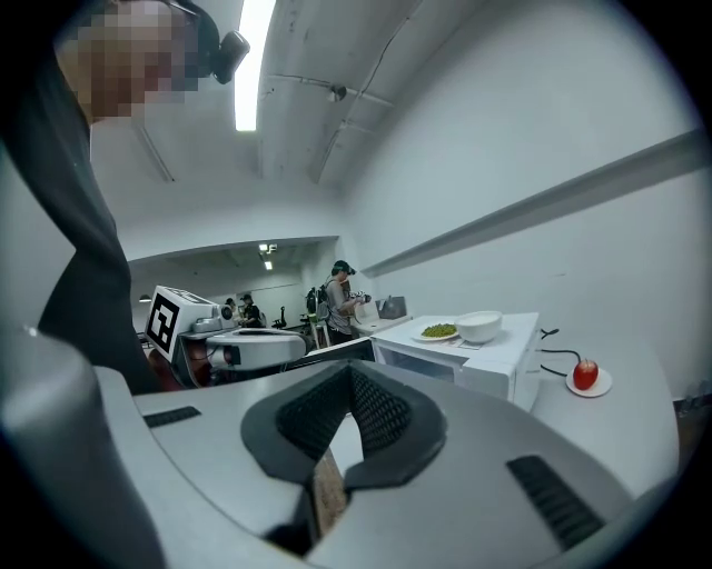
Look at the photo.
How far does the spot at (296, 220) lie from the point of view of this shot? 8.2 feet.
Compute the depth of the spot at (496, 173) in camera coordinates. 2.6 feet.
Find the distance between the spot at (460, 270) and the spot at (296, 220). 7.7 feet.
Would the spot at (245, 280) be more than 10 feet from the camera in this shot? Yes.
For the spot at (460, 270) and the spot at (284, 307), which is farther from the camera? The spot at (284, 307).
